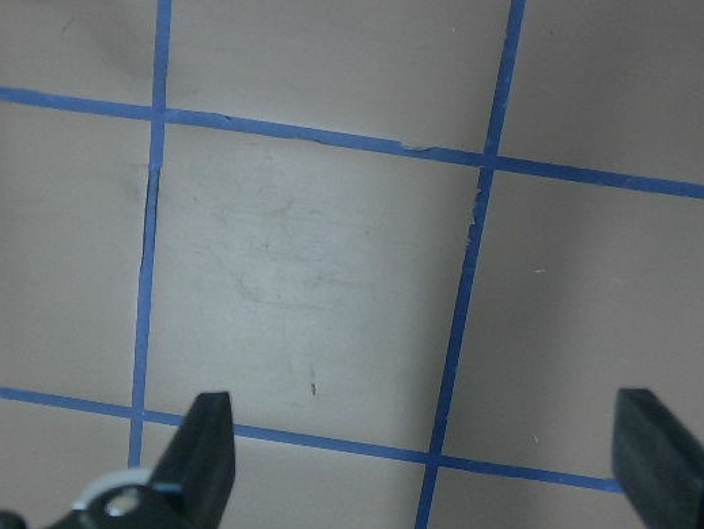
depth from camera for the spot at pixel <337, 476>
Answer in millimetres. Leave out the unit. 519
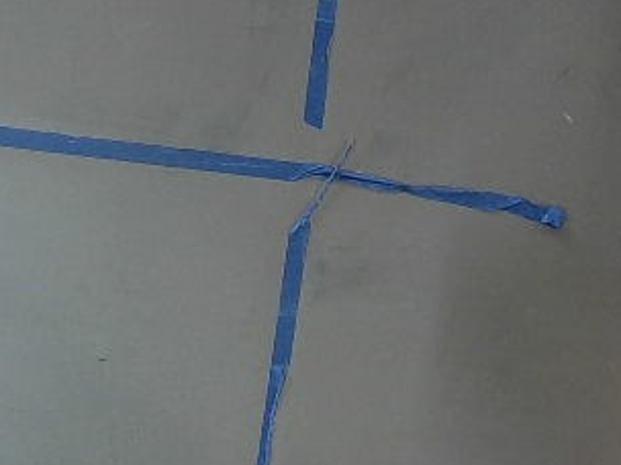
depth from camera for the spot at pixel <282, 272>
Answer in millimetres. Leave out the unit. 491
